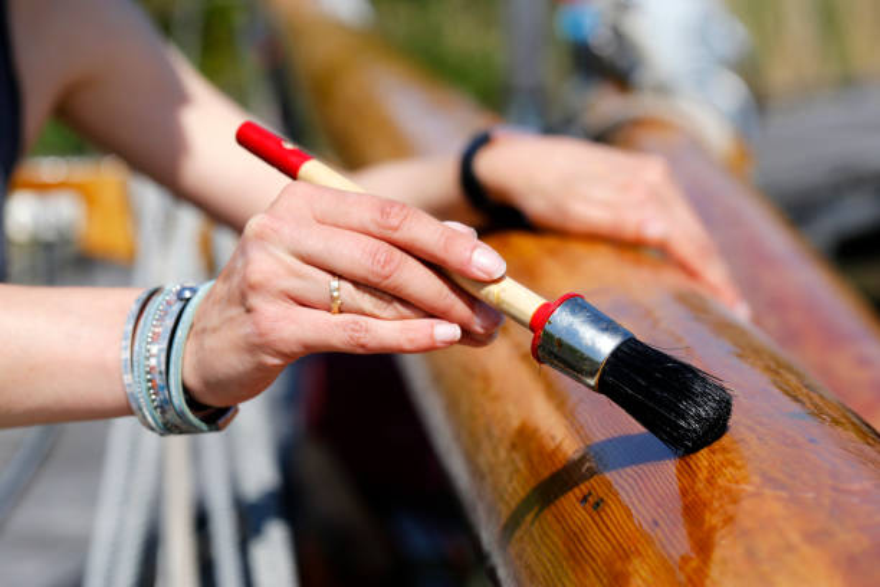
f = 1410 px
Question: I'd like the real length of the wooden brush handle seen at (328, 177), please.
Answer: I'd guess 16.2 centimetres.

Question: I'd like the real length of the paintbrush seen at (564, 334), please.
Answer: I'd guess 24.3 centimetres.

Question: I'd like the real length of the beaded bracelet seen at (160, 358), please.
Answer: I'd guess 7.0 centimetres.

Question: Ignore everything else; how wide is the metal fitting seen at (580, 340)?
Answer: Just about 3.8 centimetres.

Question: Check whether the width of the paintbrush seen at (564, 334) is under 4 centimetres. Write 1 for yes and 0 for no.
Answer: 1

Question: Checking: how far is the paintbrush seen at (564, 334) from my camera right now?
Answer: 60.2 centimetres.

